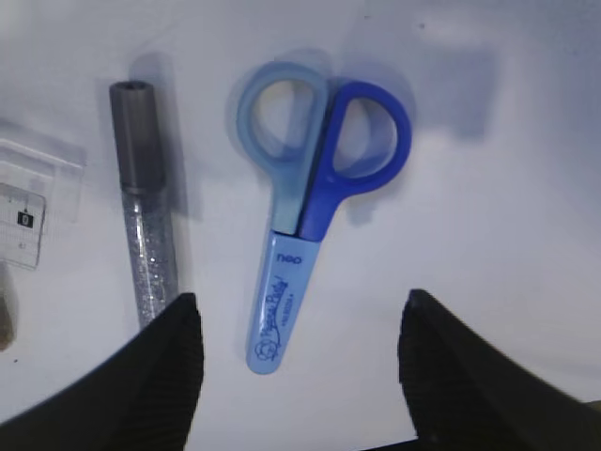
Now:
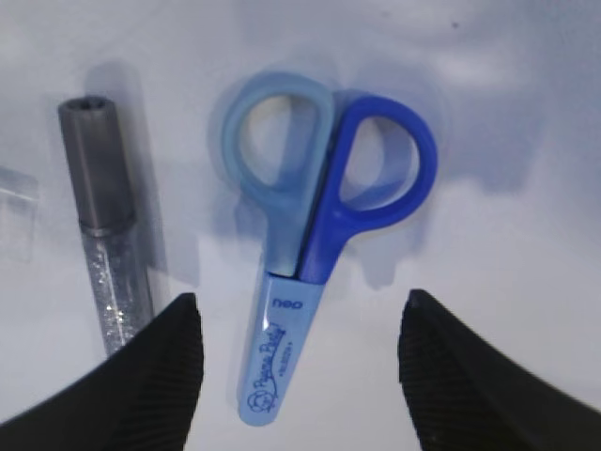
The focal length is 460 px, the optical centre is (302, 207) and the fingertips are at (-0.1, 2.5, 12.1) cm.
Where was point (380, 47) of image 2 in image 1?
[364, 41]
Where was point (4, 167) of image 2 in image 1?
[59, 139]
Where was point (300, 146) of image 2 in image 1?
[300, 123]
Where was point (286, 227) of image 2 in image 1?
[289, 192]
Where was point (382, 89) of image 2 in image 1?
[366, 76]
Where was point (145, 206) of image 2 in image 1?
[173, 174]
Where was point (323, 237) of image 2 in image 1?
[319, 200]
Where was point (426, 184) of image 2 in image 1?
[403, 155]
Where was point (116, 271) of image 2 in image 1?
[148, 225]
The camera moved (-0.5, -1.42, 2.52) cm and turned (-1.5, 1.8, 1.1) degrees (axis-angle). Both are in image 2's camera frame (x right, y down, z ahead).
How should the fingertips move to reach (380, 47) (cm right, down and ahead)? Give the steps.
In image 1: (364, 41)
Lens distortion: small
Corrected for the turn = (364, 41) rotated by (1.5, -1.8, -1.1) degrees = (347, 27)
Parallax in x = 347 - 380 = -33 px
Pixels from centre = 347 - 302 = 45 px
Depth = (focal length × move right - pixels from centre × move ahead) / parallax = (460 × (-0.5) - 45 × 2.52) / (-33) = (-230 - 113.4) / (-33) = -343.4 / (-33) = 10.4 cm
Right of the camera = (x - centre x) × depth / focal length = (380 - 302) × 10.4 / 460 = 1.8 cm
Down from the camera = (y - centre y) × depth / focal length = (47 - 207) × 10.4 / 460 = -3.6 cm
From the fingertips = (right, down, depth) - fingertips = (1.8, -3.6, 10.4) - (-0.1, 2.5, 12.1) = (1.9, -6.1, -1.7) cm
Would closing now pinch that exact spot? no
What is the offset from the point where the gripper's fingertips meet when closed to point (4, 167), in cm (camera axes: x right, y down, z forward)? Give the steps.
In image 1: (59, 139)
Lens distortion: small
Corrected for the turn = (59, 139) rotated by (1.5, -1.8, -1.1) degrees = (38, 130)
Parallax in y = 130 - 167 = -37 px
Pixels from centre = 130 - 207 = -77 px
Depth = (focal length × move down - pixels from centre × move ahead) / parallax = (460 × (-1.42) - (-77) × 2.52) / (-37) = (-653.2 - (-194.04)) / (-37) = -459.16 / (-37) = 12.4 cm
Right of the camera = (x - centre x) × depth / focal length = (4 - 302) × 12.4 / 460 = -8.0 cm
Down from the camera = (y - centre y) × depth / focal length = (167 - 207) × 12.4 / 460 = -1.1 cm
From the fingertips = (right, down, depth) - fingertips = (-8.0, -1.1, 12.4) - (-0.1, 2.5, 12.1) = (-7.9, -3.6, 0.3) cm
Would closing now pinch that exact spot? no
